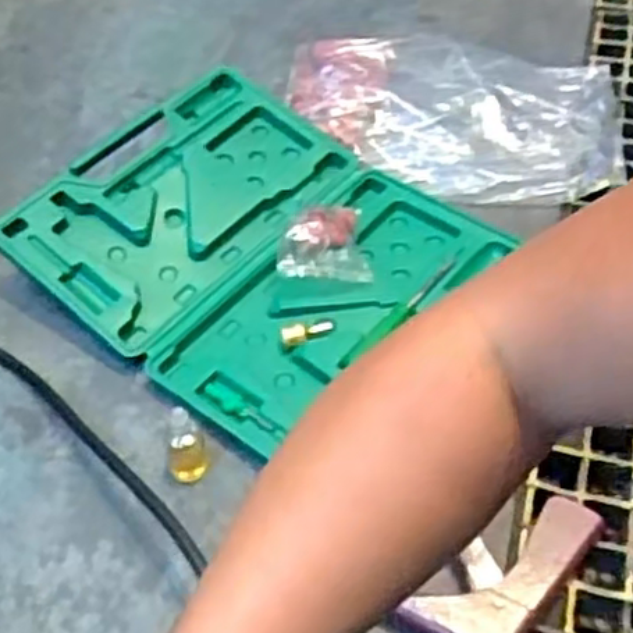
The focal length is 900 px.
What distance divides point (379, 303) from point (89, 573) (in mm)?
346

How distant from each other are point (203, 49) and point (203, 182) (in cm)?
35.4

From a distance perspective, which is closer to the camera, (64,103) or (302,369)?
(302,369)

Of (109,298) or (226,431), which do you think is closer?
(226,431)

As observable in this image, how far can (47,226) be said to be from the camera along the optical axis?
0.848 meters

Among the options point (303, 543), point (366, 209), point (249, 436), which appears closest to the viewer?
point (303, 543)

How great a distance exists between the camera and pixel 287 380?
0.793 meters

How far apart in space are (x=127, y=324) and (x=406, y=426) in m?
0.500

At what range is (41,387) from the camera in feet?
2.595

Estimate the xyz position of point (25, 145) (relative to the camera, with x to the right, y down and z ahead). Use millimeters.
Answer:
(-343, -202, 1041)

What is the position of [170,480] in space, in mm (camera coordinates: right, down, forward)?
(-118, 132, 724)

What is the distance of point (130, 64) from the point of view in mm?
1170

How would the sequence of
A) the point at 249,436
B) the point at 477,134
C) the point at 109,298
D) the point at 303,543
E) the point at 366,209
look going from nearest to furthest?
the point at 303,543, the point at 249,436, the point at 109,298, the point at 366,209, the point at 477,134

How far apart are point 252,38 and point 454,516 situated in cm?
96.5

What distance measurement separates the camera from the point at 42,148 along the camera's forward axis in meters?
1.041

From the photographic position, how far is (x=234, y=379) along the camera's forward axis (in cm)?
78.7

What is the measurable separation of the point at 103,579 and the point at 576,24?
0.968 m

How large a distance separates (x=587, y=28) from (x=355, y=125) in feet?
1.416

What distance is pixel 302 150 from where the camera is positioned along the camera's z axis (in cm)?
96.7

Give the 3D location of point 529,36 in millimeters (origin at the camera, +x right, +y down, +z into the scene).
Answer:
(288, -380, 1235)

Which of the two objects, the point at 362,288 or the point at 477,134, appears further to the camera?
the point at 477,134

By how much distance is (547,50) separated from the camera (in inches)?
47.30

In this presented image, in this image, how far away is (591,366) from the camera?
0.330 meters
